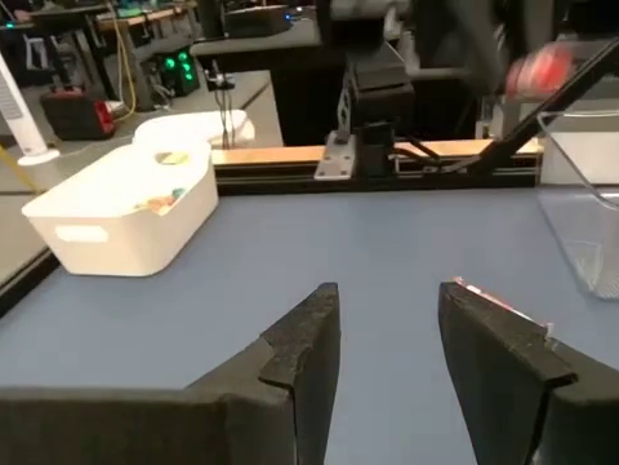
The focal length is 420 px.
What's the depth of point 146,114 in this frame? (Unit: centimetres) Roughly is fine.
Its depth is about 425 cm.
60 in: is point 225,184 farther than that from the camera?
Nope
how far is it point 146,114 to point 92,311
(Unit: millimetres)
4233 mm
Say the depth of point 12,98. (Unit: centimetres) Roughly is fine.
Approximately 333 cm.
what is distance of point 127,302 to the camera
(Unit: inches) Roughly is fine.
Maybe 17 in.
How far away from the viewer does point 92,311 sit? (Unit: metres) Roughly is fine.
0.43 m or so.
